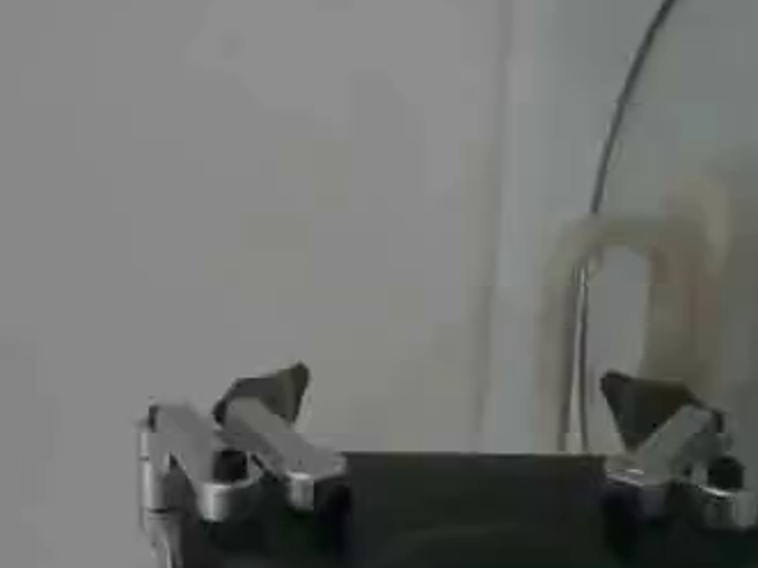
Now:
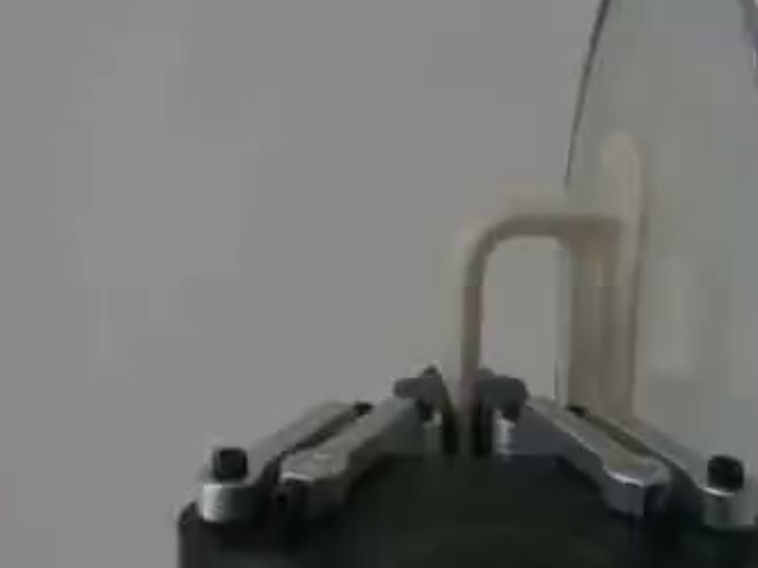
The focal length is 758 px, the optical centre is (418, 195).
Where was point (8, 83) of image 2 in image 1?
out of view
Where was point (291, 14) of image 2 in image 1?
out of view
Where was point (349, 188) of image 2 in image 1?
out of view
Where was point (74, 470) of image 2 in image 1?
out of view
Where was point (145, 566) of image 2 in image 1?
out of view
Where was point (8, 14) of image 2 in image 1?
out of view
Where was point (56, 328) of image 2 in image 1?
out of view
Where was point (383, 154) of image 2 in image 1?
out of view
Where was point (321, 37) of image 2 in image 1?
out of view
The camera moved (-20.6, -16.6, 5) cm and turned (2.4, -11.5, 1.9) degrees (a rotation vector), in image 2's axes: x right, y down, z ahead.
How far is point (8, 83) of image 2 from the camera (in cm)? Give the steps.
Match in image 1: out of view, so can't triangulate
Depth by eye: about 54.0 cm
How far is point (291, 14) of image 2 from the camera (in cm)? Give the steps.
Match in image 1: out of view, so can't triangulate
Depth by eye: about 51.6 cm
